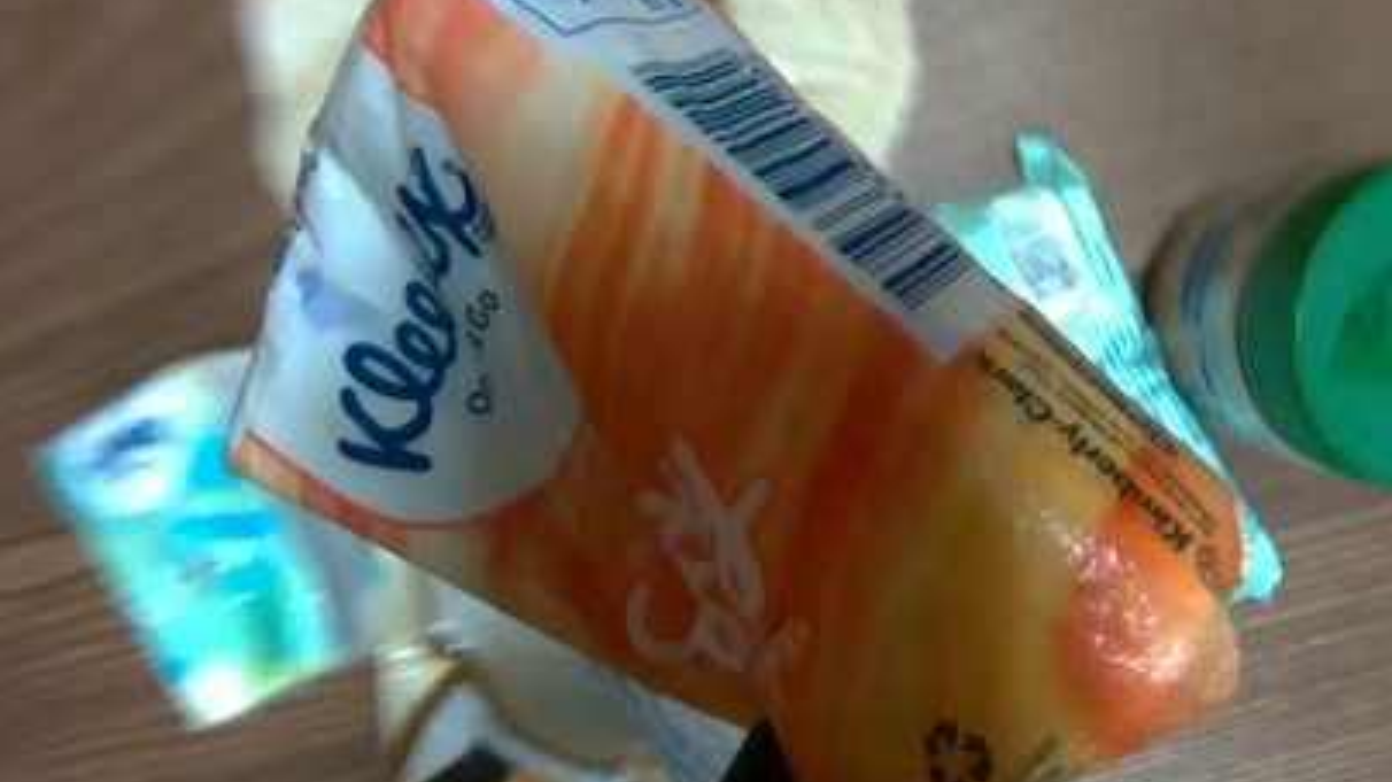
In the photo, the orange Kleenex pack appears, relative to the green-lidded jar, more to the left.
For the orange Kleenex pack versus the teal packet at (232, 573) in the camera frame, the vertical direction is up.
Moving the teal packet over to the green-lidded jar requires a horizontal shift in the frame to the right.
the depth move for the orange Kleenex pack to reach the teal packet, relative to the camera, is farther
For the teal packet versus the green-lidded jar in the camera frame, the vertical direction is down.
